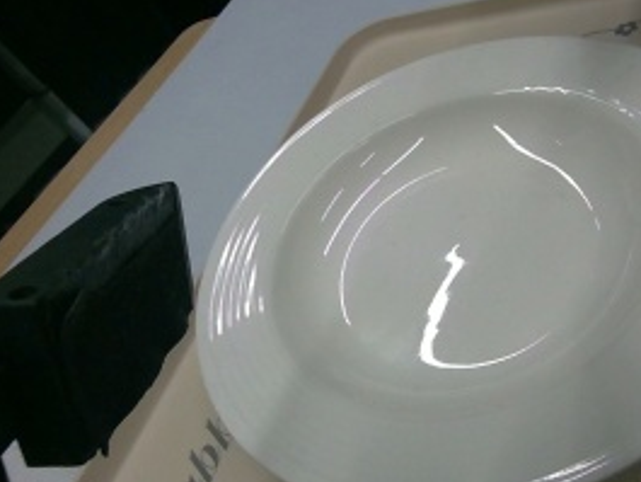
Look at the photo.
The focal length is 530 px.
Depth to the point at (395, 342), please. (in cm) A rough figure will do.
21cm
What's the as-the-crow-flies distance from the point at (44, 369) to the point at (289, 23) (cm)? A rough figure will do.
47cm
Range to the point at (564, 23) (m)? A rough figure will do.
0.29m
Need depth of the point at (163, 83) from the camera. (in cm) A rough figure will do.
52cm
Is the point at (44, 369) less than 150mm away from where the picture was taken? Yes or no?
yes
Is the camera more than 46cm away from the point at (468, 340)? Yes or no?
no
